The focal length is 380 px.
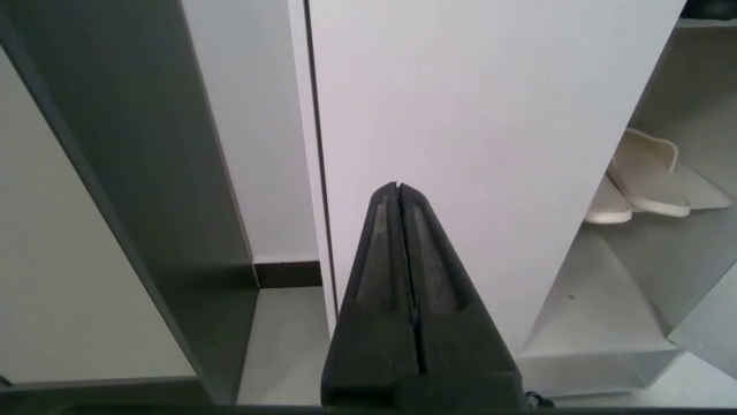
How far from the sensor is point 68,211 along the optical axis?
0.30 m

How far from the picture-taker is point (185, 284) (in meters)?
0.43

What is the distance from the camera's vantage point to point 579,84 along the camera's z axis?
0.833 feet

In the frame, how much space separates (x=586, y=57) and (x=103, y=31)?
14.21 inches

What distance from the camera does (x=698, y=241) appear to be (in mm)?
458

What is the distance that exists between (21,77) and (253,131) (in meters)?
0.32

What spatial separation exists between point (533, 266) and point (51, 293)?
1.538ft

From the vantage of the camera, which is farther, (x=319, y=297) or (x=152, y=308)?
(x=319, y=297)

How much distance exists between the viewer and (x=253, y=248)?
0.68 m

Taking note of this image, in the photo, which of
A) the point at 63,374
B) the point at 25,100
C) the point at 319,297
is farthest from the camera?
the point at 319,297

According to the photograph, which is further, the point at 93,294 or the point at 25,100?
the point at 93,294

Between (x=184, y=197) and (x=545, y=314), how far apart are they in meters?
0.51

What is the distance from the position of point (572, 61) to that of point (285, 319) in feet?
1.99

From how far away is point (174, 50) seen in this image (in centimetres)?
41.8

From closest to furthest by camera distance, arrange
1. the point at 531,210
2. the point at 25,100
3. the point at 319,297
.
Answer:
the point at 25,100, the point at 531,210, the point at 319,297

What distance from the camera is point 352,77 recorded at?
0.24 metres

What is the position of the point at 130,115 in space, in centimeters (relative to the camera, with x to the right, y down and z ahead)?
(-21.1, -8.6, 33.3)

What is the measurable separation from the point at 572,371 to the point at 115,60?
66.3cm

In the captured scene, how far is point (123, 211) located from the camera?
31.9cm

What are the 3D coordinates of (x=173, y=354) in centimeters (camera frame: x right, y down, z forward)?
(-22.7, 16.5, 43.7)

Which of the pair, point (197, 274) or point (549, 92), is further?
point (197, 274)

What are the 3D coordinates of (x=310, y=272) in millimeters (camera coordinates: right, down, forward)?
(-110, 115, 723)

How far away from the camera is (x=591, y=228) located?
65.6 cm
